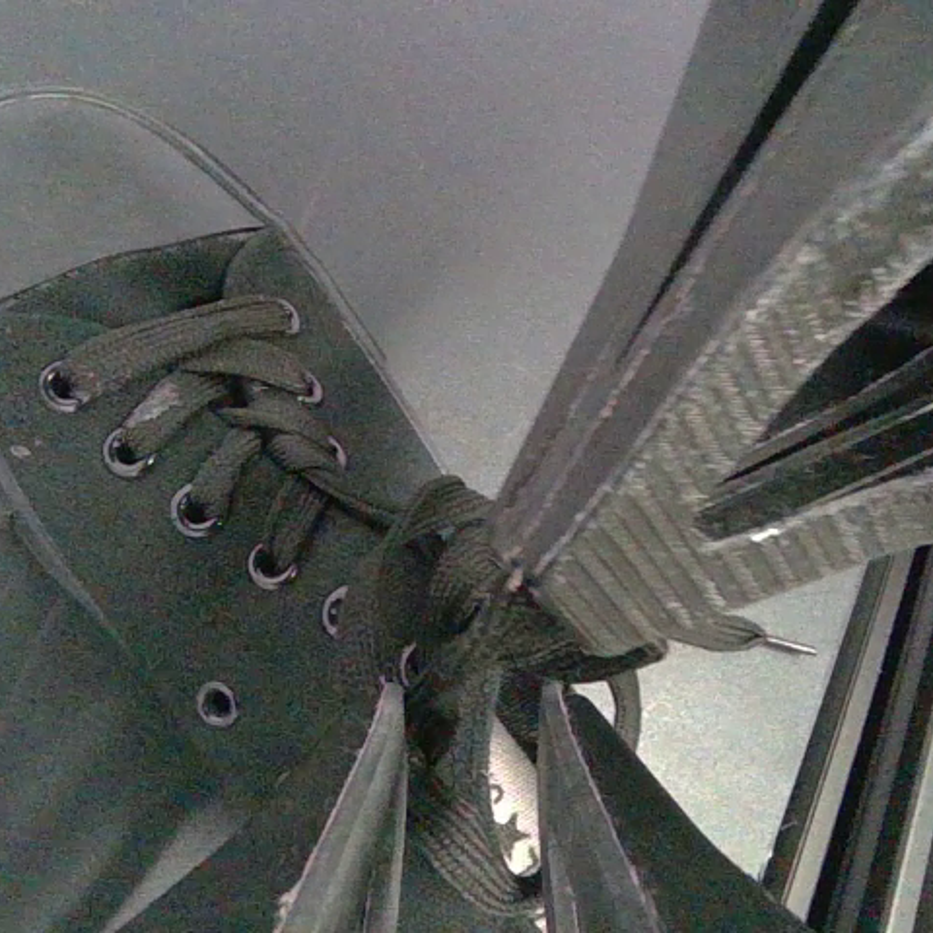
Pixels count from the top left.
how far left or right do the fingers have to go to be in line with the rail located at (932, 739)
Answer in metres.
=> The lateral shift required before the jaws line up with the rail located at (932, 739) is 0.148m right.
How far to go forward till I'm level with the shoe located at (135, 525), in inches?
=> Along the tool axis, the shoe located at (135, 525) sits beyond the tool tip by 1.8in.
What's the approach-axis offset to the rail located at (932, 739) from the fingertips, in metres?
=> For the fingertips to be even with the rail located at (932, 739), the arm must advance 0.114m.
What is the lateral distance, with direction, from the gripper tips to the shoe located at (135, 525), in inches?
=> The lateral offset of the shoe located at (135, 525) from the gripper fingertips is 2.4in left.
